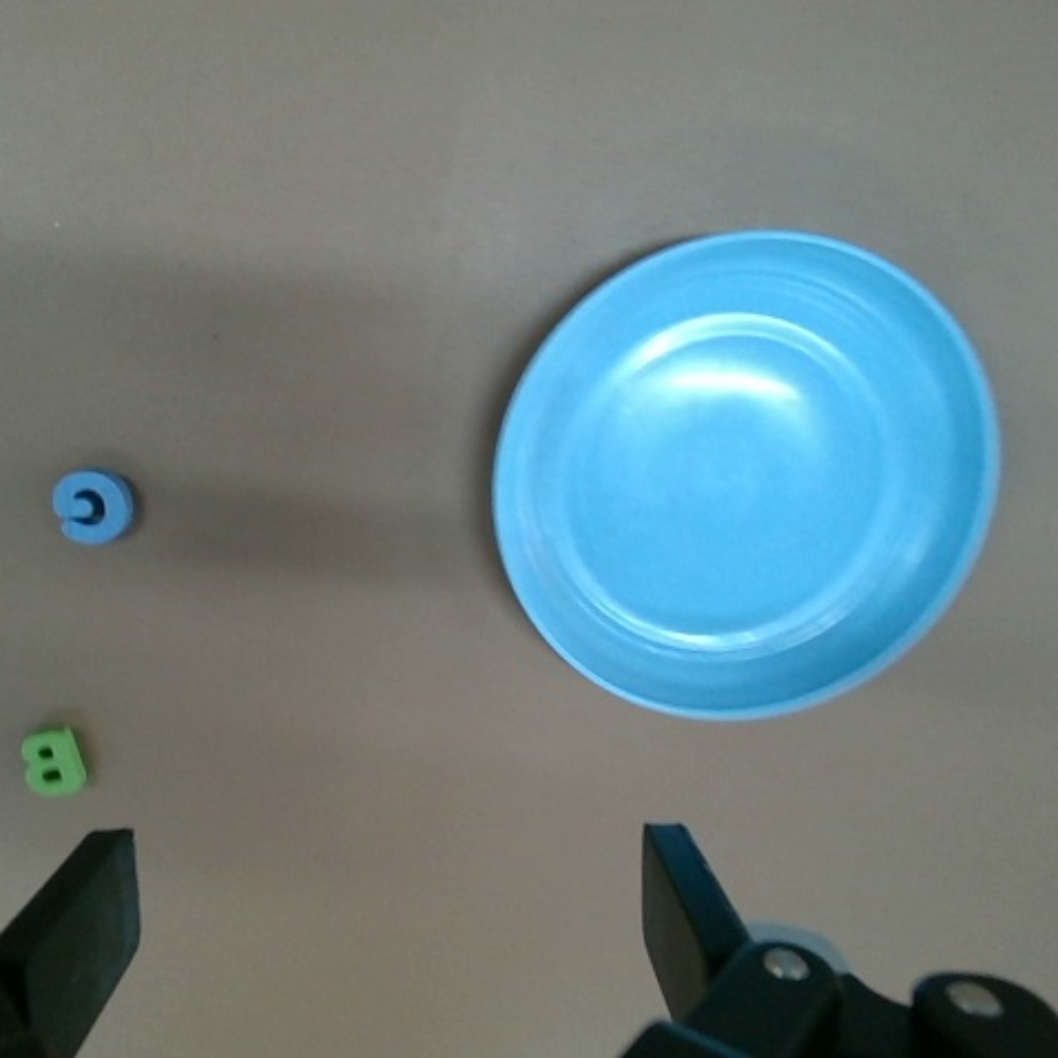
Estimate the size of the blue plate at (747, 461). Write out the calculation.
Physical size: about 19.7 cm
Edge pixels: (496, 475), (997, 475)
Size in pixels = 997 - 496 = 501 px
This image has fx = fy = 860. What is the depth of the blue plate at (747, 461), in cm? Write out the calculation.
Distance = focal length * physical size / size in pixels = 860 * 19.7 / 501 = 33.8 cm
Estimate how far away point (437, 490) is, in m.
0.37
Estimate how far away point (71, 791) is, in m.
0.40
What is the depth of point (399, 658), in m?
0.39
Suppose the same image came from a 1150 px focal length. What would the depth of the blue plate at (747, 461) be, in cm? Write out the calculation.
Distance = focal length * physical size / size in pixels = 1150 * 19.7 / 501 = 45.2 cm
